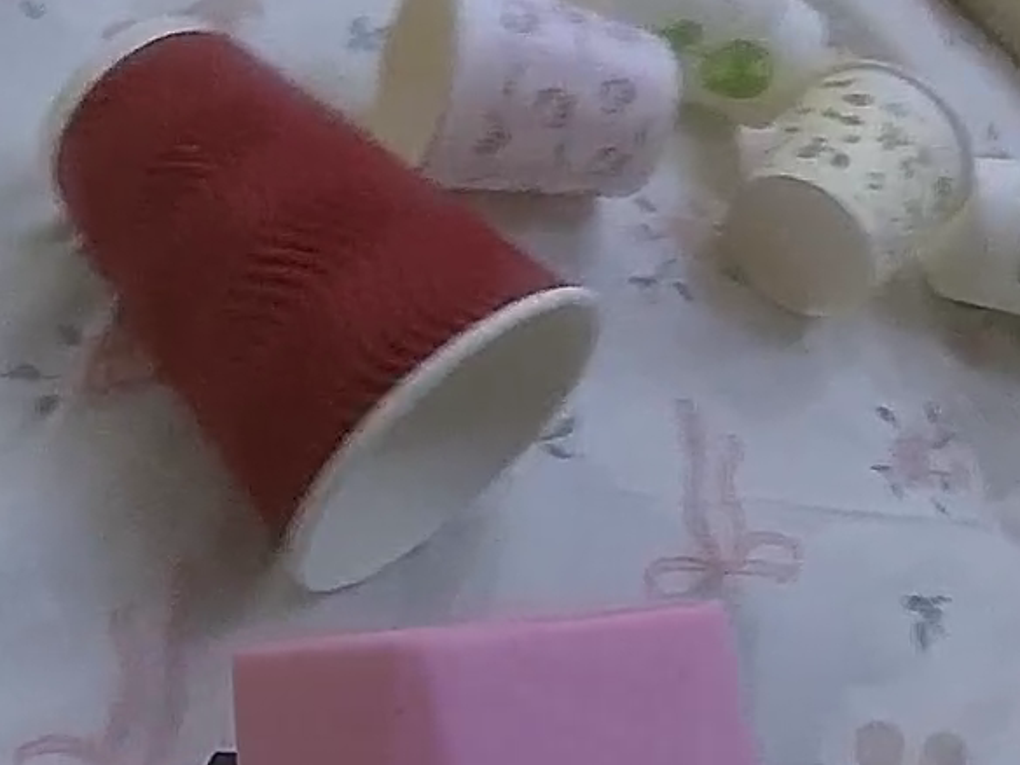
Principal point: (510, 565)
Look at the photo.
> Report x, y, z in mm for the red paper cup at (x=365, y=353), relative to the camera, with axes x right, y down, z forward.
-28, -29, 190
